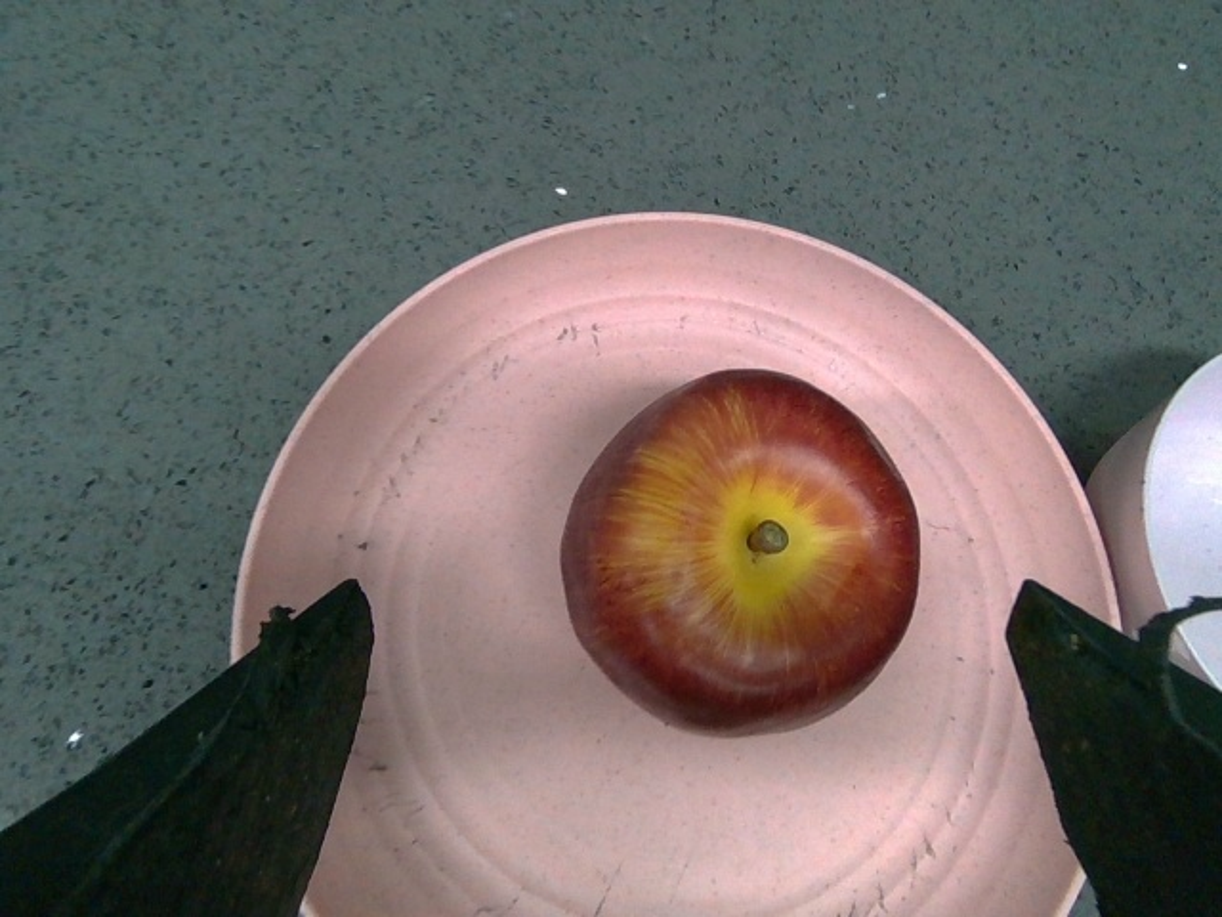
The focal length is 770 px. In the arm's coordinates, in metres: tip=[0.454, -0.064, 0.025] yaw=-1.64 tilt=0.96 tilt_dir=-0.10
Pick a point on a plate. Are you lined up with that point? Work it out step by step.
Plate: pixel (510, 788)
Where the gripper would land, going straight down: (643, 680)
Offset right in the picture ~ -0.028 m
Offset up in the picture ~ -0.018 m
Picture right, in the arm's axes = (cos(yaw), sin(yaw)) = (cos(-1.64), sin(-1.64)) = (-0.069, -0.998)
Picture up, in the arm's axes = (-sin(yaw), cos(yaw)) = (0.998, -0.069)
Move = offset right * picture right + offset up * picture up = -0.028 * (-0.069, -0.998) + (-0.018) * (0.998, -0.069) = (-0.016, 0.029) m
Goal = tip + move = (0.454, -0.064) + (-0.016, 0.029) = (0.438, -0.035) m
Length of the move = sqrt((-0.016)**2 + 0.029**2) = 0.033 m
Lined up (within 0.02 m)? 0.033 >= 0.02, so no
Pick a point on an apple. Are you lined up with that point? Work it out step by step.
Apple: pixel (739, 545)
Where the gripper would land, going straight down: (643, 680)
Offset right in the picture ~ 0.018 m
Offset up in the picture ~ 0.024 m
Picture right, in the arm's axes = (cos(yaw), sin(yaw)) = (cos(-1.64), sin(-1.64)) = (-0.069, -0.998)
Picture up, in the arm's axes = (-sin(yaw), cos(yaw)) = (0.998, -0.069)
Move = offset right * picture right + offset up * picture up = 0.018 * (-0.069, -0.998) + 0.024 * (0.998, -0.069) = (0.023, -0.020) m
Goal = tip + move = (0.454, -0.064) + (0.023, -0.020) = (0.477, -0.084) m
Length of the move = sqrt(0.023**2 + (-0.020)**2) = 0.030 m
Lined up (within 0.02 m)? 0.030 >= 0.02, so no
